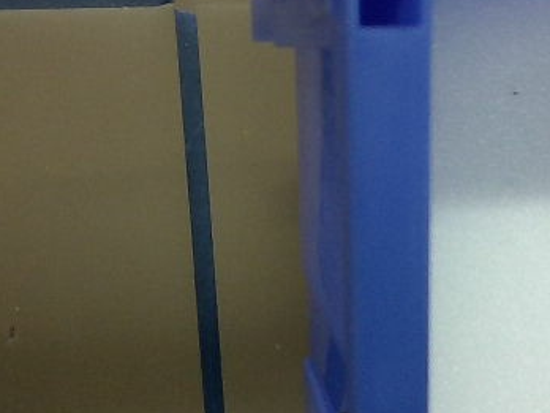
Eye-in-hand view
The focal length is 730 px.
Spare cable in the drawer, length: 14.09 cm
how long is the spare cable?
The spare cable is 14.09 cm long.
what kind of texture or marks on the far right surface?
Fine speckle, one small dark spot
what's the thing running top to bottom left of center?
It's a narrow dark strip, possibly tape, on the brown surface.
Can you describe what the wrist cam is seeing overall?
A blue plastic-looking part stands upright right of center, close to the camera and a bit blurry. To its left is a brown surface with a dark strip running down it. To its right is a pale grey-white surface, darker toward the top.
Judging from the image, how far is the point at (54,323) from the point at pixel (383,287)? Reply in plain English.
distance from the point at (54,323) to the point at pixel (383,287) is roughly 0.296 m
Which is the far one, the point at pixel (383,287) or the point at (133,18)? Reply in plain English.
Of the point at pixel (383,287) and the point at (133,18), the one sitting further away is the point at (133,18).
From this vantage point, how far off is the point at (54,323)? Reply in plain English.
The range from the camera to the point at (54,323) is 0.374 m.
